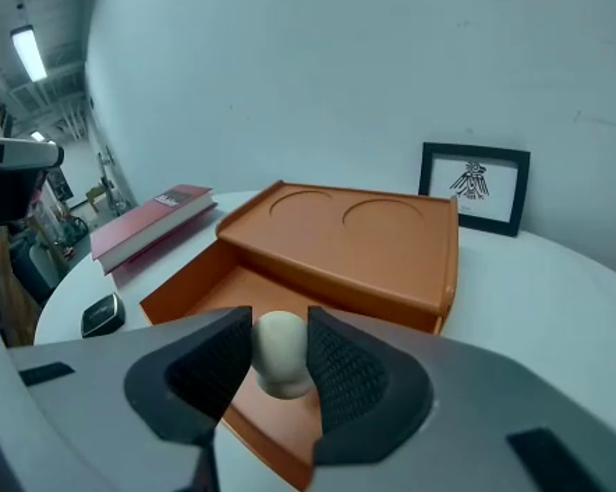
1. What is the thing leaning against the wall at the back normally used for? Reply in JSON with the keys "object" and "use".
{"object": "picture frame", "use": "displaying a picture or artwork"}
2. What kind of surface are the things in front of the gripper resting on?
A white, rounded tabletop
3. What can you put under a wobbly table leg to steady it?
A folded piece of cardboard
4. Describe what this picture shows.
A gripper holds a small pale, rounded object above an open orange box on a white table, with a red book, a small black item and a framed bird drawing nearby.
5. In this picture, how far from the camera is the orange box located at (x=350, y=237)? Round it.
Around 0.20 m.
